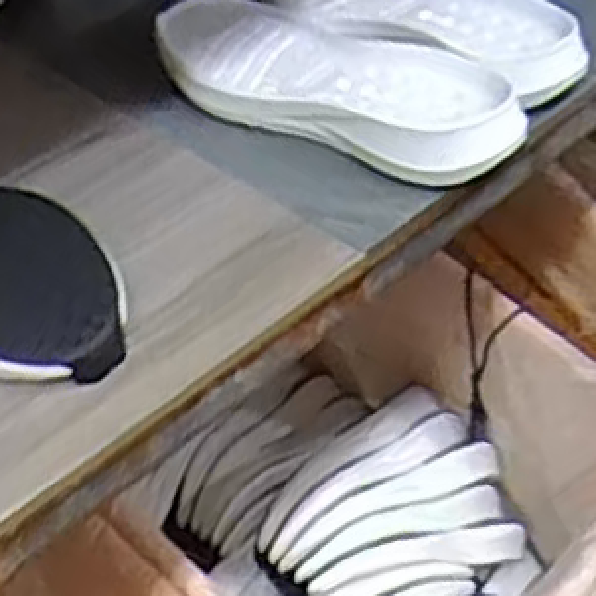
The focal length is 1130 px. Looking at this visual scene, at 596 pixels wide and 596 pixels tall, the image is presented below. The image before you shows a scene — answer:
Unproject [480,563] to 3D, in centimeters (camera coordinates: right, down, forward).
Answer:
(19.8, 28.7, 123.9)

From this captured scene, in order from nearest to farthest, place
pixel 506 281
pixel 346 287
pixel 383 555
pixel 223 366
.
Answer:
pixel 223 366, pixel 346 287, pixel 383 555, pixel 506 281

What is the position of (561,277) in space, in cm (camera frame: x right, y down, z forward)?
(29.7, -2.4, 127.4)

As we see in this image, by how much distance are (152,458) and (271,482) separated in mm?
798

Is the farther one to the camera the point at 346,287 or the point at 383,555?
the point at 383,555

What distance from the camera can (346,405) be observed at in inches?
58.74

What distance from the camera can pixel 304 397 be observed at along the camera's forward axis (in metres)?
1.477

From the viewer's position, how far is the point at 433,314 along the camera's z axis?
1.234 m

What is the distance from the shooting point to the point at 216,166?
2.383 feet

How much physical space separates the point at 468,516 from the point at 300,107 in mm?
688

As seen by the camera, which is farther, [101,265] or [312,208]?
[312,208]

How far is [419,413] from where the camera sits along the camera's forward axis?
4.360ft

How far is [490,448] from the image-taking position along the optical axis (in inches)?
51.27

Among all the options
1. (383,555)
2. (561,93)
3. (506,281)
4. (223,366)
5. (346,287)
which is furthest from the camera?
(506,281)

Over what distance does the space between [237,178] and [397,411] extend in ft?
2.229

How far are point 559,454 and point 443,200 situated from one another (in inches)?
24.59

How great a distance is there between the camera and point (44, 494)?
1.791 feet

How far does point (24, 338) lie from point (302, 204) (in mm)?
199

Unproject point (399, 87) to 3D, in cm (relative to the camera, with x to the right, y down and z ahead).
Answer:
(6.5, -13.5, 72.0)

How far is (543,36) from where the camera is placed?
2.419 ft

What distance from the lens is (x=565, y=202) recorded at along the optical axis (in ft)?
3.961

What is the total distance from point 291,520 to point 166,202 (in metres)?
0.606

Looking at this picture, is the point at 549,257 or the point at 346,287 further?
the point at 549,257
